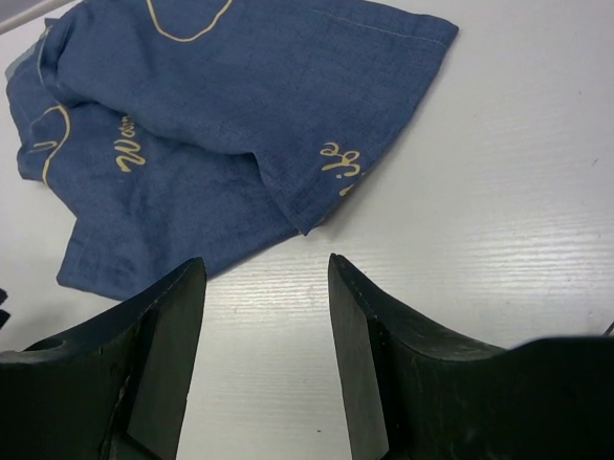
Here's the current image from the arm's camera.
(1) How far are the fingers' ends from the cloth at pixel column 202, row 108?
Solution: approx. 230 millimeters
